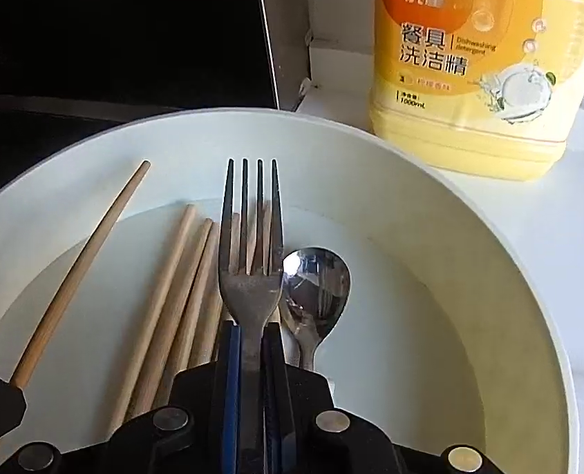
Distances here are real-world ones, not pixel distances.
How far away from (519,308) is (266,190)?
0.114m

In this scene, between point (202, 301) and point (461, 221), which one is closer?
point (461, 221)

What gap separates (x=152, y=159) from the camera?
0.219 meters

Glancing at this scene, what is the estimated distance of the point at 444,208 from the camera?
6.64 inches

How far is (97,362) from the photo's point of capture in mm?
188

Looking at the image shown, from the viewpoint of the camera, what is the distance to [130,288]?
212 millimetres

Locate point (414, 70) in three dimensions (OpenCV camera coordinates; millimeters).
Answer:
(71, -94, 222)

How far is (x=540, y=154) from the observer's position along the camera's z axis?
0.789ft

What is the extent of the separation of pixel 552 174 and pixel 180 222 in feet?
0.869

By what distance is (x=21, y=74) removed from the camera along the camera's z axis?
363mm

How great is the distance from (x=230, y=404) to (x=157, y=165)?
169 millimetres

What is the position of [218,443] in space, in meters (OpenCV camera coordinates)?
(-0.013, 0.040, 0.074)

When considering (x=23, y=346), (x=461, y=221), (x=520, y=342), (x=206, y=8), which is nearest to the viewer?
(x=520, y=342)

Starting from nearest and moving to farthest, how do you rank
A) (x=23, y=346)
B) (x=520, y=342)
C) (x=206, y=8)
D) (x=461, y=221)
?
(x=520, y=342) → (x=461, y=221) → (x=23, y=346) → (x=206, y=8)

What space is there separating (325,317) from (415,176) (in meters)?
0.072

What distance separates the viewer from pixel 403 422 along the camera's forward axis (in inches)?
6.50

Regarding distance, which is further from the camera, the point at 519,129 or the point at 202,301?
the point at 519,129

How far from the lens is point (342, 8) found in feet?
0.972

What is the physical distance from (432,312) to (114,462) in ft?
0.535

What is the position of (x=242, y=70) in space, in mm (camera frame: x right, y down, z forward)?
(-33, -116, 277)

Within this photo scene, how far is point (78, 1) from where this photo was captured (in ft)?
0.871

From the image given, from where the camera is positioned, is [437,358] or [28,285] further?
[28,285]

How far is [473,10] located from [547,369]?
0.553 ft
